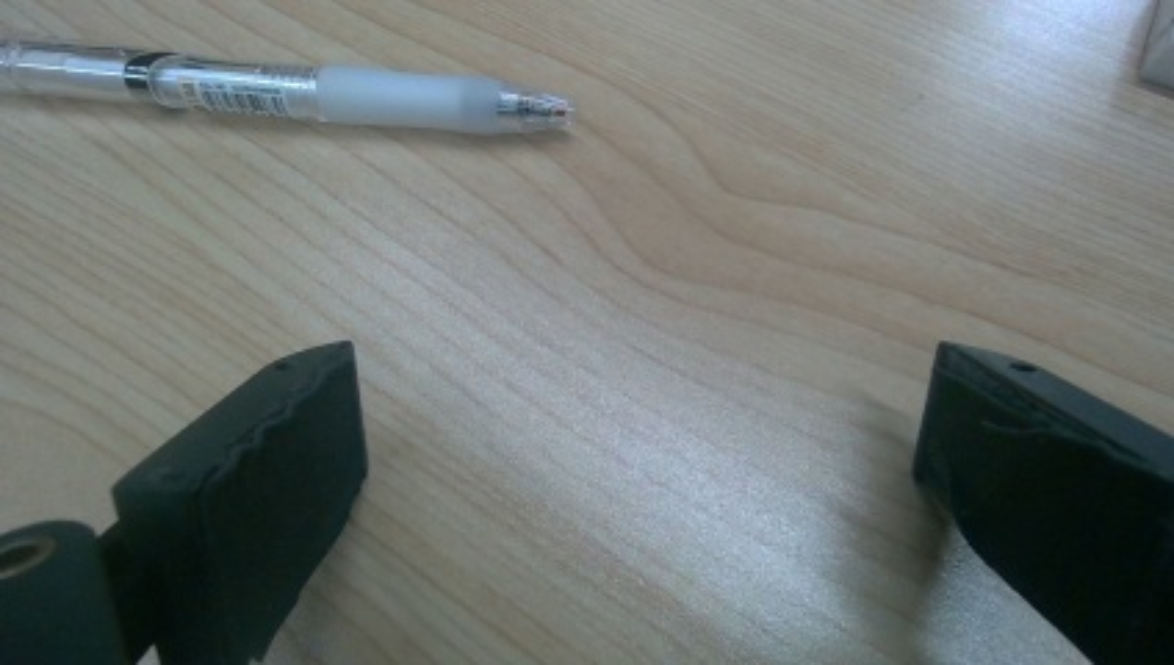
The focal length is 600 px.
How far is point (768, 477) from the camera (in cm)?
9.8
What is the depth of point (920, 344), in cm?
10.8
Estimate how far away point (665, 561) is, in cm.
9.2
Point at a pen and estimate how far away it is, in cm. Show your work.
Location: (336, 92)
Opposite edges: (283, 116), (287, 66)
Apparent size = sqrt((287 - 283)^2 + (116 - 66)^2) = 50 px
Actual size: about 1.1 cm
Depth = focal length * actual size / apparent size = 600 * 1.1 / 50 = 13.2 cm
